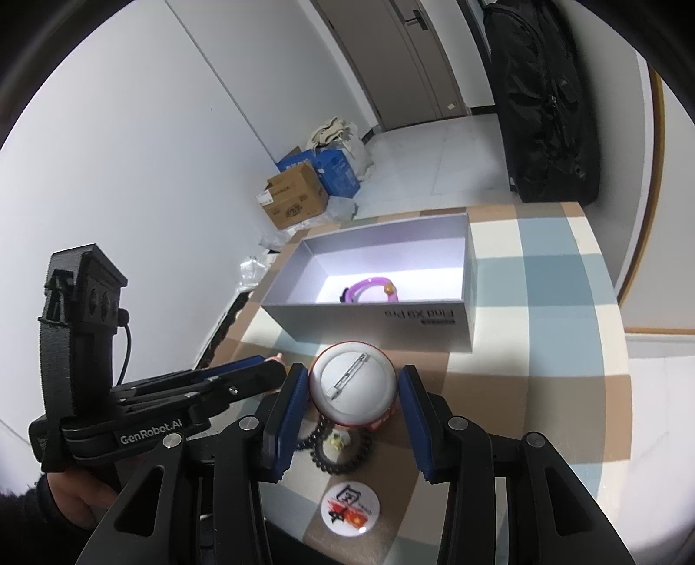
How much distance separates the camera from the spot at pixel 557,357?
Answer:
about 150 mm
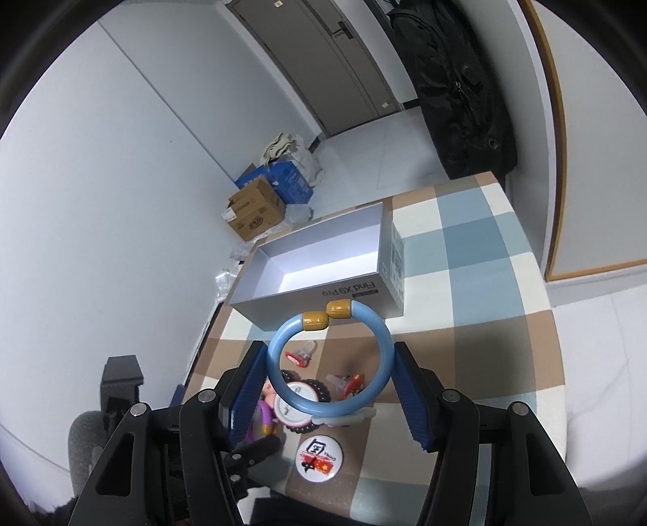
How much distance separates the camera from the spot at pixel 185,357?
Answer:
about 954 mm
